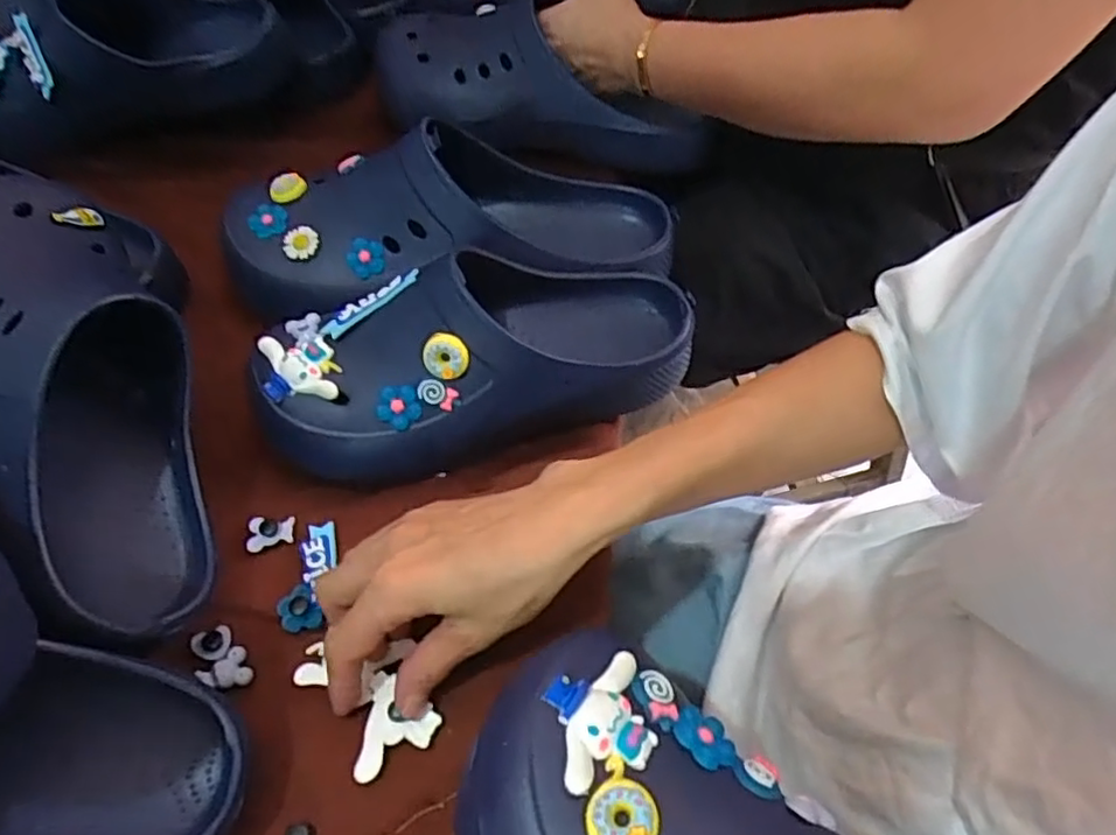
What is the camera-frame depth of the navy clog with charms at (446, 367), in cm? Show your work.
Opposite edges: (261, 426), (686, 295)
Physical size across the line of sight ≈ 25.9 cm
Size in pixels = sqrt((686 - 261)^2 + (426 - 295)^2) = 445 px
Focal length ≈ 720 px
Depth = focal length * physical size / size in pixels = 720 * 25.9 / 445 = 41.9 cm
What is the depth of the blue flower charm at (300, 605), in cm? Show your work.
Opposite edges: (299, 583), (315, 630)
Physical size across the line of sight ≈ 2.6 cm
Size in pixels = sqrt((315 - 299)^2 + (630 - 583)^2) = 50 px
Depth = focal length * physical size / size in pixels = 720 * 2.6 / 50 = 37.4 cm
